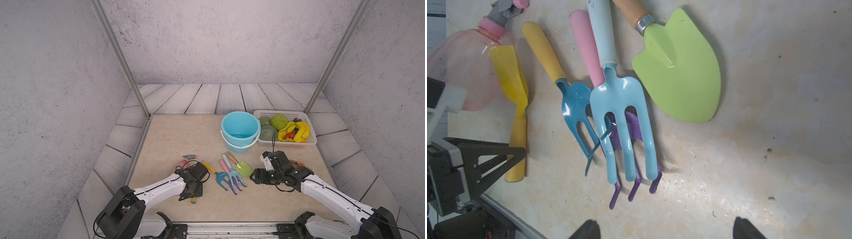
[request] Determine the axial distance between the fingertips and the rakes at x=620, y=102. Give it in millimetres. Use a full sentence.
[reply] For the fingertips to be even with the rakes at x=620, y=102, the arm must advance 116 mm.
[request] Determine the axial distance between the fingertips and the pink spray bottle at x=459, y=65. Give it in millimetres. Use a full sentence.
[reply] For the fingertips to be even with the pink spray bottle at x=459, y=65, the arm must advance 207 mm.
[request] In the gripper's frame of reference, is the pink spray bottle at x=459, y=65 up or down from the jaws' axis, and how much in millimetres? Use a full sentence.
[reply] In tool coordinates, the vertical delta from the gripper's pointing axis to the pink spray bottle at x=459, y=65 is 32 mm up.
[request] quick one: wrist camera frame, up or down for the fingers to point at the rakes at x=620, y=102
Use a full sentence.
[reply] Pointing the TCP at the rakes at x=620, y=102 means moving it in the image up.
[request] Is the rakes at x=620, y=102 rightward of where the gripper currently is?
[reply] no
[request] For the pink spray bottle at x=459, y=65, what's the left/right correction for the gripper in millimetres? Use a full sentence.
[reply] Centering the tool tip on the pink spray bottle at x=459, y=65 calls for a sideways translation of 306 mm left.
